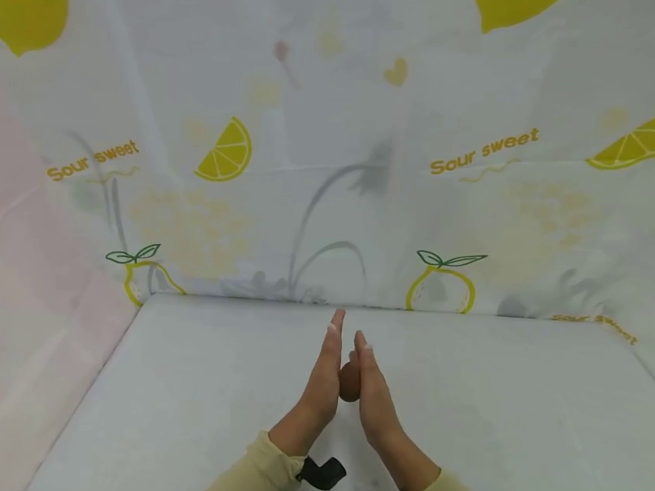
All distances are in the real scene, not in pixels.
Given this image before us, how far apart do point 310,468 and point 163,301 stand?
527mm

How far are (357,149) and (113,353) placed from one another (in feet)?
1.97

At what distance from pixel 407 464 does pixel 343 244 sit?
1.270 feet

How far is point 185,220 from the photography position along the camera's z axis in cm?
63.7

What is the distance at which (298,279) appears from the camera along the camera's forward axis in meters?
0.72

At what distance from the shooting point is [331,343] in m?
0.42

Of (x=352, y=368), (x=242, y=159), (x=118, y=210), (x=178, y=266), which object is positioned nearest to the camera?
(x=352, y=368)

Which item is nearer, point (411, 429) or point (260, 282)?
point (411, 429)

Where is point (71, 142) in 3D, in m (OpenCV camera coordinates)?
(-0.396, -0.178, 0.536)

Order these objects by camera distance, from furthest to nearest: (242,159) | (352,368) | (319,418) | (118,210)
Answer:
(118,210) → (242,159) → (352,368) → (319,418)

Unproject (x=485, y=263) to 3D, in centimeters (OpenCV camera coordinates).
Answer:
(28.7, 3.7, 70.3)

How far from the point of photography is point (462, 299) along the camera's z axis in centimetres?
76.4

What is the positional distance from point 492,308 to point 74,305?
2.572 ft

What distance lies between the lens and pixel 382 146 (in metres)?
0.56

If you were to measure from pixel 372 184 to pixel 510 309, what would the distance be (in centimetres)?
42.0

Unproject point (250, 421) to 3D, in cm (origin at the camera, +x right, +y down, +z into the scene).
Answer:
(-12.5, 31.5, 57.0)

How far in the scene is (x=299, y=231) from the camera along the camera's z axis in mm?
643

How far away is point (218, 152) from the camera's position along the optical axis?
547mm

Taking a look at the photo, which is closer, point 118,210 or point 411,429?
point 411,429

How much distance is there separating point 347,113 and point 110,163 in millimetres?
387

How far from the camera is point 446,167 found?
0.56 m

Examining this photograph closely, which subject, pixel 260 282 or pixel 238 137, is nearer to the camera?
pixel 238 137

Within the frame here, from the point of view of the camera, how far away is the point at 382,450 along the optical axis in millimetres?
418
